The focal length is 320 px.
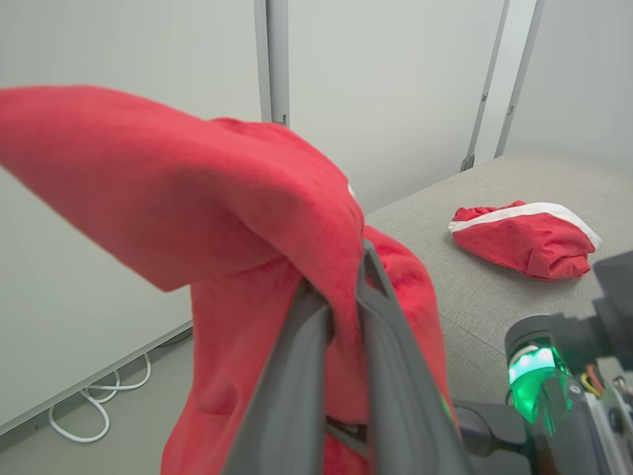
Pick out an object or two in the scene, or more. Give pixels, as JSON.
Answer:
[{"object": "white band", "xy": [544, 210]}]

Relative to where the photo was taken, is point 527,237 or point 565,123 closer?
point 527,237

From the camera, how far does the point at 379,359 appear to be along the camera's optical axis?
6.6 centimetres

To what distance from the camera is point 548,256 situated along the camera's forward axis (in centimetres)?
37.0

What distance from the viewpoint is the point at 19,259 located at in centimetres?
51.5

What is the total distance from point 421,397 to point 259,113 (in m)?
0.713

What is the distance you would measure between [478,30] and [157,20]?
3.646ft

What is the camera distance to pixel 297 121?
0.764 metres

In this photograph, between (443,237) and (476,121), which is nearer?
(443,237)

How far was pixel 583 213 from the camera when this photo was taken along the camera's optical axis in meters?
0.593

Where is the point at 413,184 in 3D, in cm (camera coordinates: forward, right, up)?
(125.1, 38.8, 21.3)

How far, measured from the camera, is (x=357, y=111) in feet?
2.882

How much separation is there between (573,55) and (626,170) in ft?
1.489

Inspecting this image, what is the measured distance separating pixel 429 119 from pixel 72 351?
3.890 feet

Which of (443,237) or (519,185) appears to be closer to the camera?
(443,237)

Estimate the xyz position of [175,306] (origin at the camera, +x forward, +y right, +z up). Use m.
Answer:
(0.742, -0.307, -0.151)

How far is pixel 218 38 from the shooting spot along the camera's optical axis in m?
0.578

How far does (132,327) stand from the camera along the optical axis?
69.3 cm
